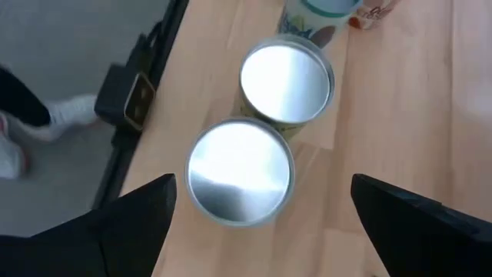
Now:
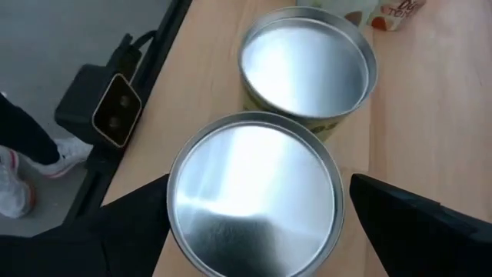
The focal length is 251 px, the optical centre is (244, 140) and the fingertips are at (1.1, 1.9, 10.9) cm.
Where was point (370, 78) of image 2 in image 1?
[331, 92]
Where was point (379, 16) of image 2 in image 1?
[355, 17]
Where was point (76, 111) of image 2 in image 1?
[111, 104]
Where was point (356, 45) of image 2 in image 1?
[323, 66]
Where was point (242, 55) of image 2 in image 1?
[242, 70]
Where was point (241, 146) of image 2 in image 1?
[233, 142]
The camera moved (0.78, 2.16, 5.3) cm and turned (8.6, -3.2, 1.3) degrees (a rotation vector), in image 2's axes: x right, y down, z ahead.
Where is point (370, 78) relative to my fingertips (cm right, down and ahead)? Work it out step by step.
Match in image 1: (331, 92)
Lens distortion: small
Corrected for the turn = (331, 92) rotated by (-8.6, 3.2, -1.3) degrees = (345, 128)
Disparity in y = 128 - 78 = 50 px
Pixels from centre = 128 - 140 = -12 px
Depth = (focal length * move down - pixels from centre * move ahead) / disparity = (251 * 2.16 - (-12) * 5.3) / 50 = (542.16 - (-63.6)) / 50 = 605.76 / 50 = 12.1 cm
Right of the camera = (x - centre x) * depth / focal length = (370 - 244) * 12.1 / 251 = 6.1 cm
Down from the camera = (y - centre y) * depth / focal length = (78 - 140) * 12.1 / 251 = -3.0 cm
From the fingertips = (right, down, depth) - fingertips = (6.1, -3.0, 12.1) - (1.1, 1.9, 10.9) = (5.0, -4.9, 1.2) cm
Between the fingers? no
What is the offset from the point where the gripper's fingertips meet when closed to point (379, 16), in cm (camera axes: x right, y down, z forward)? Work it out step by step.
Match in image 1: (355, 17)
Lens distortion: small
Corrected for the turn = (355, 17) rotated by (-8.6, 3.2, -1.3) degrees = (363, 56)
Disparity in y = 56 - 16 = 40 px
Pixels from centre = 56 - 140 = -84 px
Depth = (focal length * move down - pixels from centre * move ahead) / disparity = (251 * 2.16 - (-84) * 5.3) / 40 = (542.16 - (-445.2)) / 40 = 987.36 / 40 = 24.7 cm
Right of the camera: about 13.4 cm
Down from the camera: about -12.3 cm
From the fingertips = (right, down, depth) - fingertips = (13.4, -12.3, 24.7) - (1.1, 1.9, 10.9) = (12.3, -14.2, 13.8) cm
Between the fingers? no
